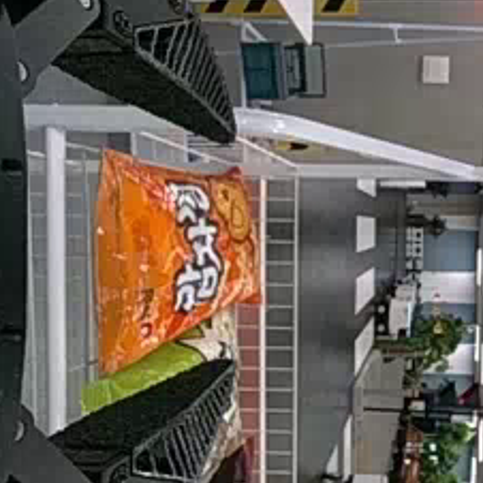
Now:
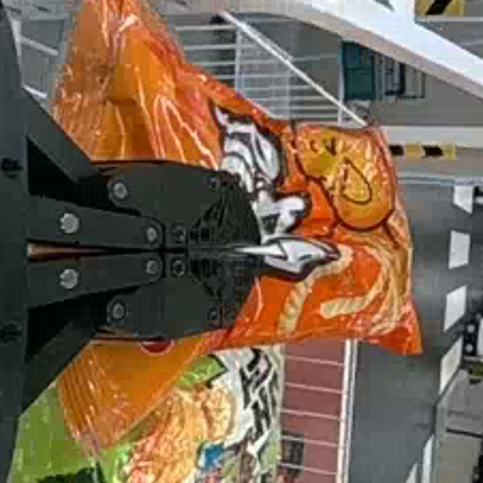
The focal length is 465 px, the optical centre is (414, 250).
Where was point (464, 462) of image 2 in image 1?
[383, 437]
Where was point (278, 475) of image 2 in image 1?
[241, 438]
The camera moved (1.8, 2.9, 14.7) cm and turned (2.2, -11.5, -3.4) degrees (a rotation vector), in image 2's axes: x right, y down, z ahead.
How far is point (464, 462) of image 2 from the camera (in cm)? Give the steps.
Same point in image 1: (383, 437)
Lens distortion: small
Without the rotation = (383, 437) rotated by (-2.2, 11.5, 3.4) degrees = (465, 460)
Parallax in y = 460 - 462 = -2 px, too small to triangulate
Depth ≈ 674.2 cm
